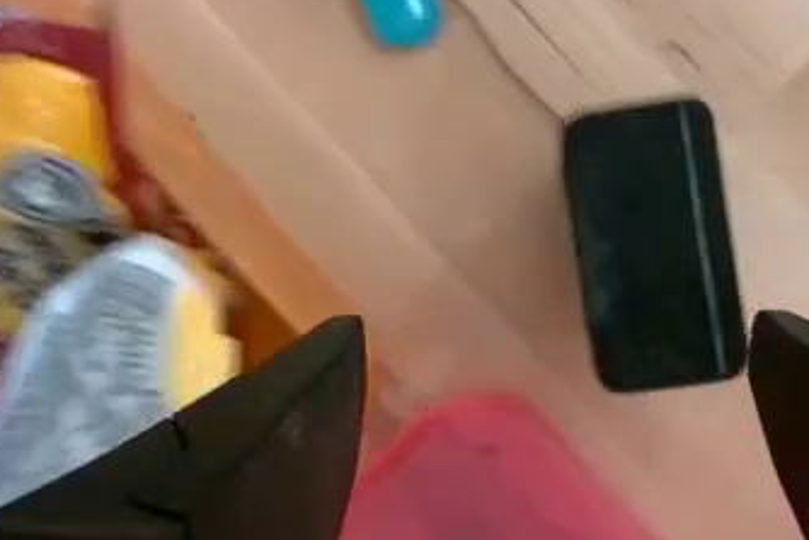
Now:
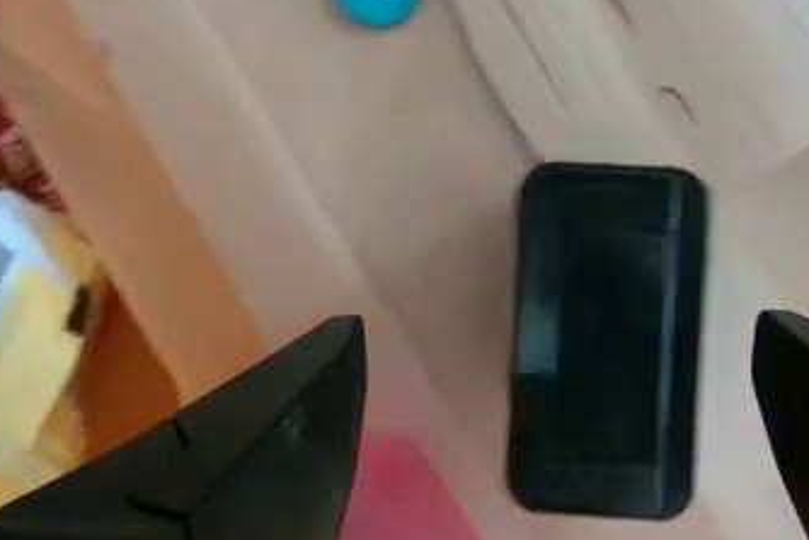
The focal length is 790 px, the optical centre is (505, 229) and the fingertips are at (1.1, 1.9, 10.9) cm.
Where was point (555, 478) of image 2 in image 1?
[636, 359]
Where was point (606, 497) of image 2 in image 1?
[678, 370]
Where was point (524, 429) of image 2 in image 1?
[604, 344]
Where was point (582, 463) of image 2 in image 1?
[654, 344]
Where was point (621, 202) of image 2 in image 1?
[645, 134]
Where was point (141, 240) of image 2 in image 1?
[259, 260]
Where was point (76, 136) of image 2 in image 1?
[191, 184]
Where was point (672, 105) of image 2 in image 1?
[675, 57]
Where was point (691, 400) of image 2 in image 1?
[732, 279]
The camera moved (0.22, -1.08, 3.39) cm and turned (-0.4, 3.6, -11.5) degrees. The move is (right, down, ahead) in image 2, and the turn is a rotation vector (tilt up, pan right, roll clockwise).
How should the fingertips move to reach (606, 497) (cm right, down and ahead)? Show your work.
Same point in image 1: (678, 370)
Lens distortion: small
Corrected for the turn = (678, 370) rotated by (0.4, -3.6, 11.5) degrees = (596, 389)
Shift in y = 389 - 497 = -108 px
Pixels from centre = 389 - 229 = 160 px
Depth = (focal length × move down - pixels from centre × move ahead) / shift = (790 × (-1.08) - 160 × 3.39) / (-108) = (-853.2 - 542.4) / (-108) = -1395.6 / (-108) = 12.9 cm
Right of the camera = (x - centre x) × depth / focal length = (606 - 505) × 12.9 / 790 = 1.6 cm
Down from the camera = (y - centre y) × depth / focal length = (497 - 229) × 12.9 / 790 = 4.4 cm
From the fingertips = (right, down, depth) - fingertips = (1.6, 4.4, 12.9) - (1.1, 1.9, 10.9) = (0.5, 2.5, 2.0) cm
Between the fingers? no
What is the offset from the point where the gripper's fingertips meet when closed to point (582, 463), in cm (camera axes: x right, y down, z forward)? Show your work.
Same point in image 1: (654, 344)
Lens distortion: small
Corrected for the turn = (654, 344) rotated by (0.4, -3.6, 11.5) degrees = (578, 360)
Shift in y = 360 - 463 = -103 px
Pixels from centre = 360 - 229 = 131 px
Depth = (focal length × move down - pixels from centre × move ahead) / shift = (790 × (-1.08) - 131 × 3.39) / (-103) = (-853.2 - 444.09) / (-103) = -1297.29 / (-103) = 12.6 cm
Right of the camera = (x - centre x) × depth / focal length = (582 - 505) × 12.6 / 790 = 1.2 cm
Down from the camera = (y - centre y) × depth / focal length = (463 - 229) × 12.6 / 790 = 3.7 cm
From the fingertips = (right, down, depth) - fingertips = (1.2, 3.7, 12.6) - (1.1, 1.9, 10.9) = (0.1, 1.8, 1.7) cm
Between the fingers? no
